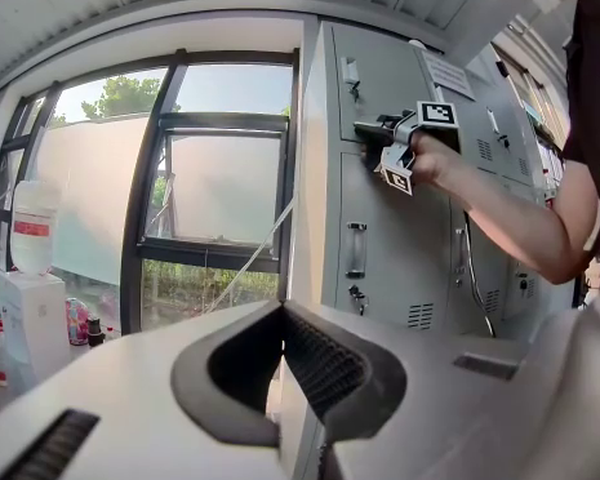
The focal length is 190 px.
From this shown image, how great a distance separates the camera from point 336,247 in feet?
1.25

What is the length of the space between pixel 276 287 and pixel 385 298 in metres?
0.80

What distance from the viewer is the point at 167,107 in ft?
3.07

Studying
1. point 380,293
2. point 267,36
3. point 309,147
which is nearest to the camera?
point 380,293

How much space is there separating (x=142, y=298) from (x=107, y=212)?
641mm

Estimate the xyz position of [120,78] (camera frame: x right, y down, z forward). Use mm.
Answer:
(-1518, -1335, 889)

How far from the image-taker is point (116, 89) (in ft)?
2.94

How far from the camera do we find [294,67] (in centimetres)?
106.4

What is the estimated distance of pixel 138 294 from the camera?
97.6 centimetres

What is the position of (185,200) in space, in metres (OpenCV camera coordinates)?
(-0.722, -0.233, 1.083)

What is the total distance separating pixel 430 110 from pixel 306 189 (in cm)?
40.7

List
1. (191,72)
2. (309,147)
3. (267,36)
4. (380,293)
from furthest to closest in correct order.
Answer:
(191,72) > (267,36) > (309,147) > (380,293)

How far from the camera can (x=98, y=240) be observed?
3.141 ft

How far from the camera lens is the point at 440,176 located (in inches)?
10.26

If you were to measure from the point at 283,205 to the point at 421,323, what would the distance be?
0.85m

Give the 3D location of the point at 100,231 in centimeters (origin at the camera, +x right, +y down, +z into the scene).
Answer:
(-136.8, 0.0, 95.5)

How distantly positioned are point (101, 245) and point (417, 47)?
6.561ft

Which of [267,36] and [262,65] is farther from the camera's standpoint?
[262,65]

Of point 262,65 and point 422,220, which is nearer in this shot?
point 422,220

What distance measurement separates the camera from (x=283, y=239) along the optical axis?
3.370 feet

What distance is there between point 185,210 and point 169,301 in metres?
0.58

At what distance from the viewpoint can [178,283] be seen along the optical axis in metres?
1.06

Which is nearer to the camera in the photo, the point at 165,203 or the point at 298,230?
the point at 298,230
